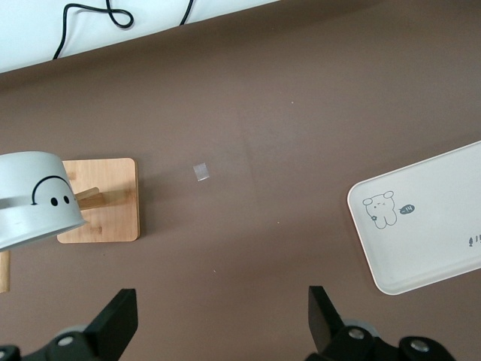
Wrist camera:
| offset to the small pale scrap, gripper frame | 71 millimetres left, 52 millimetres up and 403 millimetres forward |
